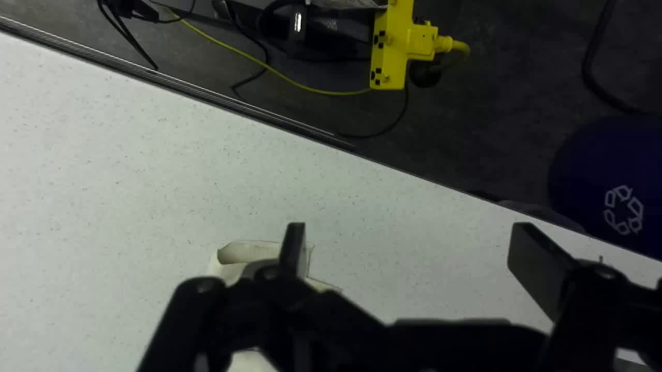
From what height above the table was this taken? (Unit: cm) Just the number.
43

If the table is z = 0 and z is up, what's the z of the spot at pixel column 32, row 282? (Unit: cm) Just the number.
0

